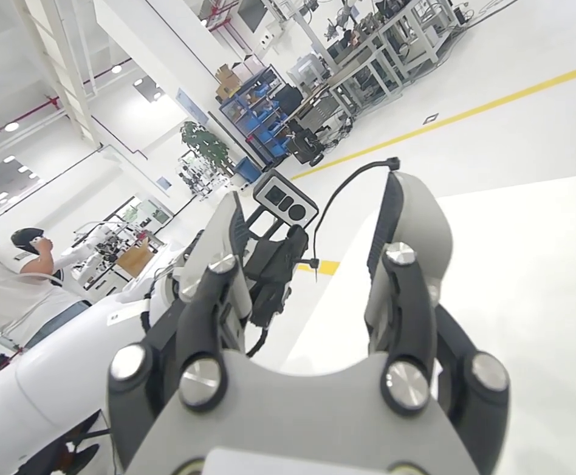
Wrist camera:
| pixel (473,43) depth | 104.0 in |
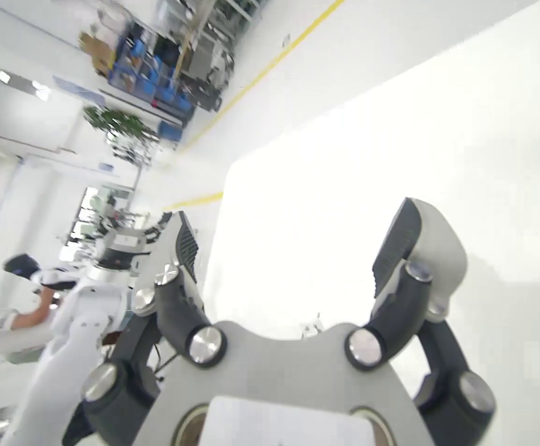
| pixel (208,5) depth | 108.9 in |
